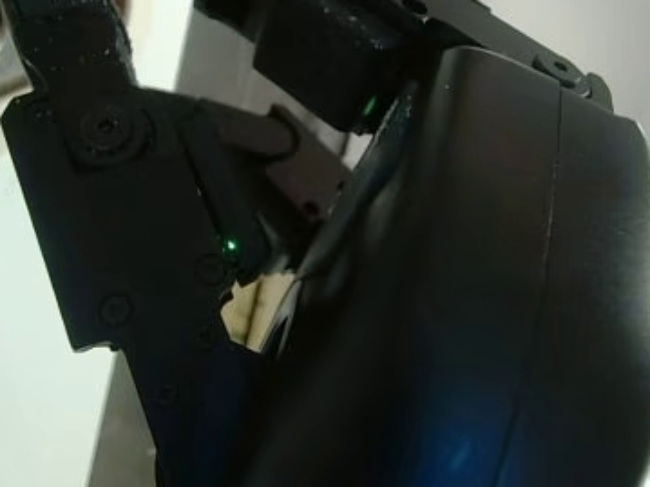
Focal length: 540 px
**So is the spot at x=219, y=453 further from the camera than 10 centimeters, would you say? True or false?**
False.

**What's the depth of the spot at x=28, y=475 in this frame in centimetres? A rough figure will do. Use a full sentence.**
The spot at x=28, y=475 is at a depth of 53 centimeters.

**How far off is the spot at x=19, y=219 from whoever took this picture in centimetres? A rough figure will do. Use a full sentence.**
The spot at x=19, y=219 is at a depth of 38 centimeters.

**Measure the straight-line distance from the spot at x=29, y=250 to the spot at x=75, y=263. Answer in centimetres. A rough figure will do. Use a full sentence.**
The spot at x=75, y=263 lies at a distance from the spot at x=29, y=250 of about 39 centimeters.

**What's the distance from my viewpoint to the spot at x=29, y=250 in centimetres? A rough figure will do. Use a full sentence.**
From the lens, the spot at x=29, y=250 is about 41 centimeters away.

